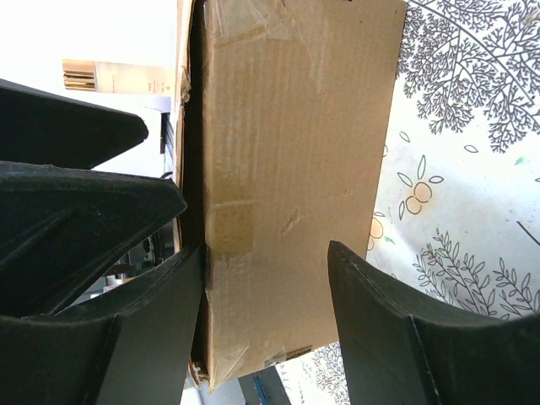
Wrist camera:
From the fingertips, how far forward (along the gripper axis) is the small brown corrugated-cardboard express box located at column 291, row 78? Roughly 4.3 cm ahead of the tips.
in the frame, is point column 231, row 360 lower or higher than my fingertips In the frame, point column 231, row 360 appears lower than the fingertips.
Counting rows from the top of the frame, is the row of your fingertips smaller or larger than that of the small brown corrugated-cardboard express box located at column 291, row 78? The row number is larger for the fingertips.
